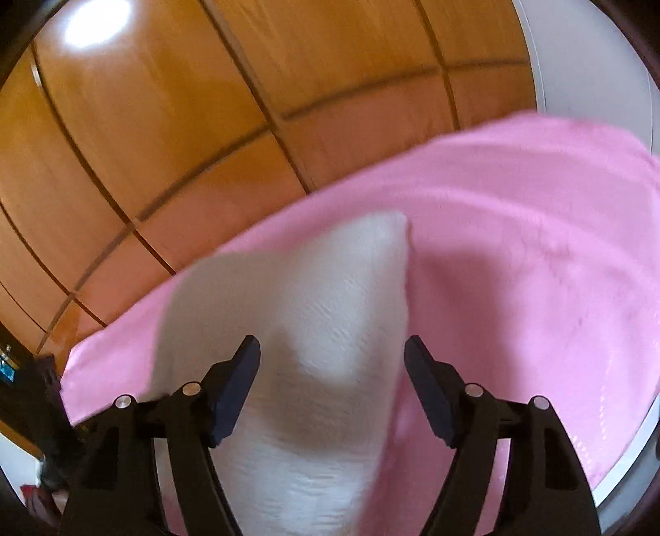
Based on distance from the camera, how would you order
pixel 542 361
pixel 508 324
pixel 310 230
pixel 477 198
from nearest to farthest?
pixel 542 361, pixel 508 324, pixel 477 198, pixel 310 230

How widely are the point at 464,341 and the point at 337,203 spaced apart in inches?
11.43

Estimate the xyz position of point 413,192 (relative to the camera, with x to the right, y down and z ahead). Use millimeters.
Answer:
(112, -118, 328)

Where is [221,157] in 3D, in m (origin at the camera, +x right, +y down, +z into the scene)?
(-0.219, -0.237, 0.428)

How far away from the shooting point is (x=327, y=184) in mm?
521

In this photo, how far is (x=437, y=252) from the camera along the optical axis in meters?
0.235

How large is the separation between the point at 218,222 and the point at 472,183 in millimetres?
491

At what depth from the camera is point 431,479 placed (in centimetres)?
10.8

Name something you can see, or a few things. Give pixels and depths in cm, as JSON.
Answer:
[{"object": "wooden panelled wall", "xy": [165, 124], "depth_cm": 34.8}, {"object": "pink bedspread", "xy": [516, 248], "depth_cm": 19.4}]

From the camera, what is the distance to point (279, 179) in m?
0.489

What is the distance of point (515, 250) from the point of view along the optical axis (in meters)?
0.193

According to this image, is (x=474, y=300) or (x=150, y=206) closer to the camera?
(x=474, y=300)

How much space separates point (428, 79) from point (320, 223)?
1.427 ft

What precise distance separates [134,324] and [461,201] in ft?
2.063

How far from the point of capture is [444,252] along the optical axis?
23.0 centimetres

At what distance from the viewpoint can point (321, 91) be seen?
0.397 meters

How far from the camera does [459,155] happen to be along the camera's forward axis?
36.3 centimetres

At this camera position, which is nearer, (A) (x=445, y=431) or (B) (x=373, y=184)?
(A) (x=445, y=431)
